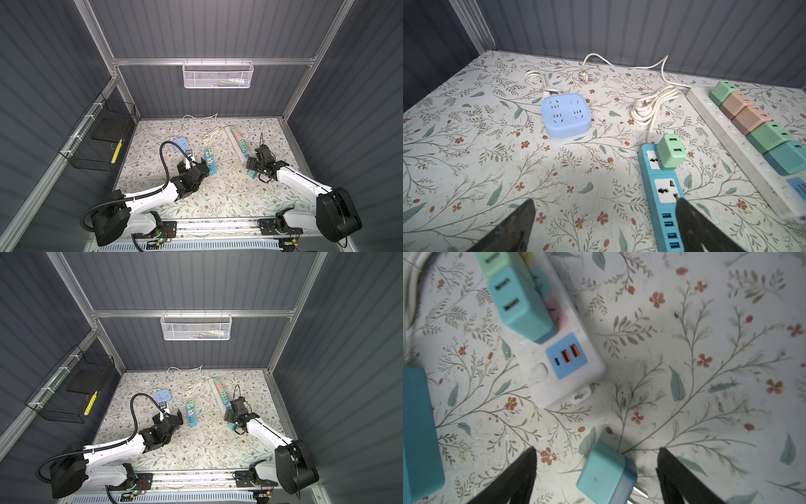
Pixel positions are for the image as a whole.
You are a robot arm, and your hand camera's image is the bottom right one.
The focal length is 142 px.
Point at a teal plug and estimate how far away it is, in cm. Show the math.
Pixel: (605, 472)
Endpoints: (584, 466), (633, 488)
Size in the image = √((633 - 584)² + (488 - 466)²) = 54 px
Physical size ≈ 4.5 cm
Depth = focal length × physical size / size in the image = 142 × 4.5 / 54 = 11.8 cm
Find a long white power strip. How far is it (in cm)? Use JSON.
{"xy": [542, 374], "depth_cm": 14.0}
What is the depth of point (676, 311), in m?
0.154
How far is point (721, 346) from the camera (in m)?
0.143
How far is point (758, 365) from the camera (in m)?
0.136
